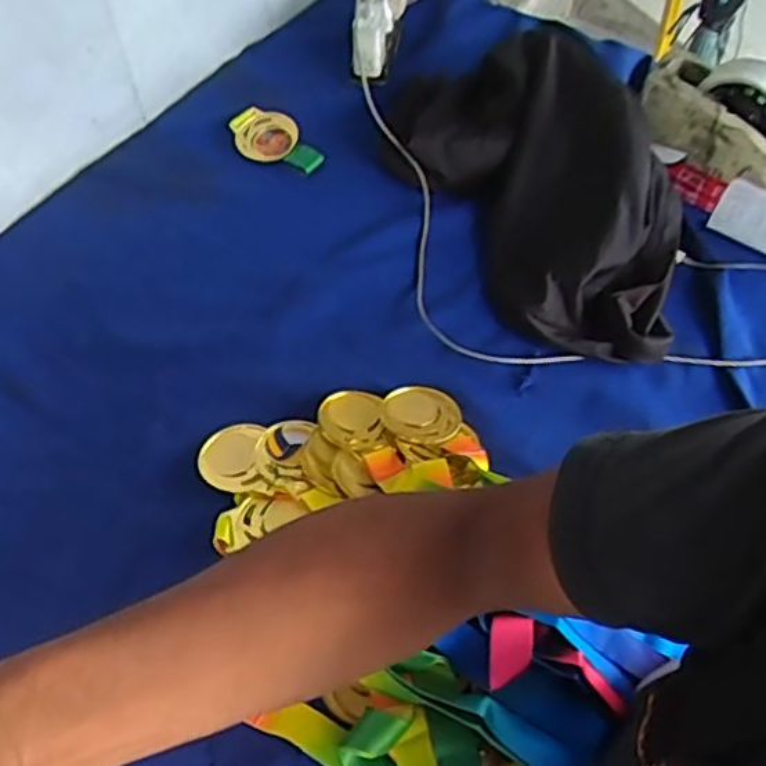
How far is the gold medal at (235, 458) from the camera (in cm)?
60.1
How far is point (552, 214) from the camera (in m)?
0.649
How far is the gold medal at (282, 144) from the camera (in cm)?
79.7
